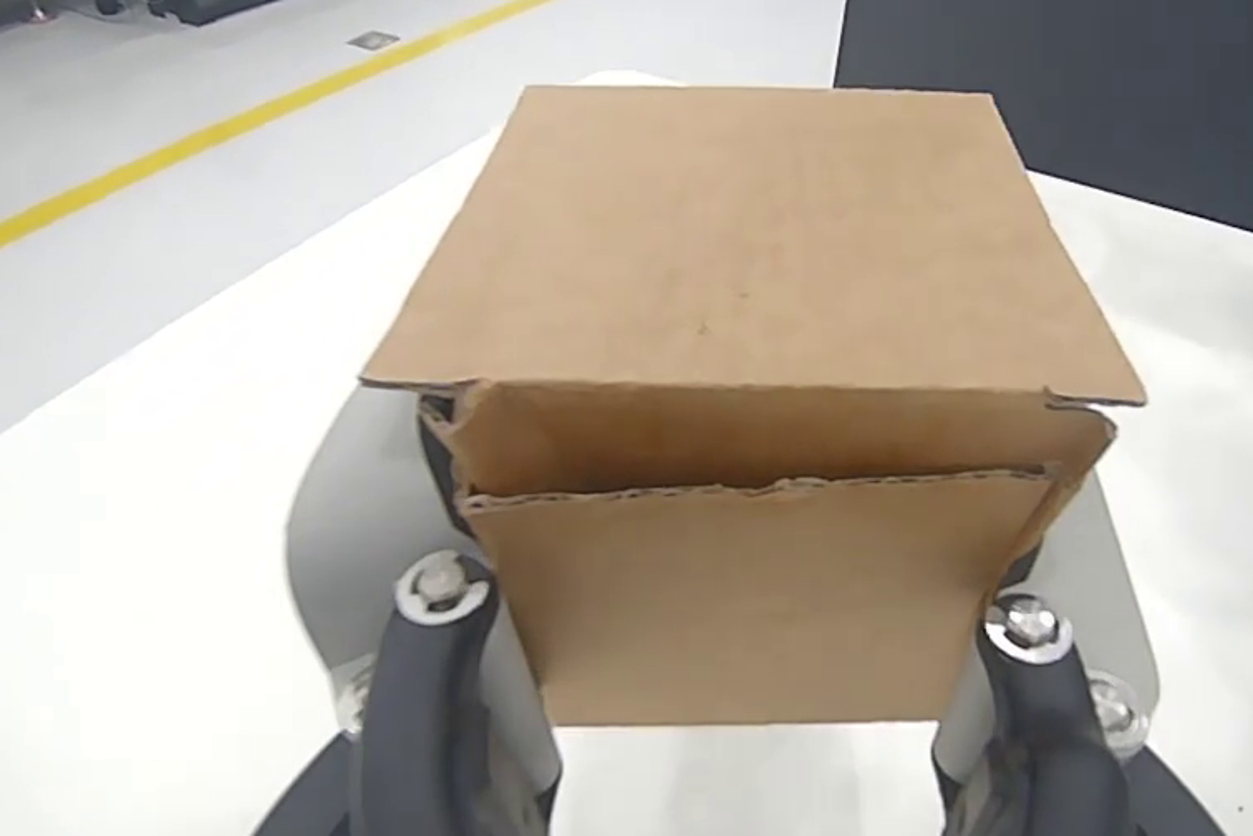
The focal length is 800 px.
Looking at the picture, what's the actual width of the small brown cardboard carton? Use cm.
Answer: about 7.5 cm
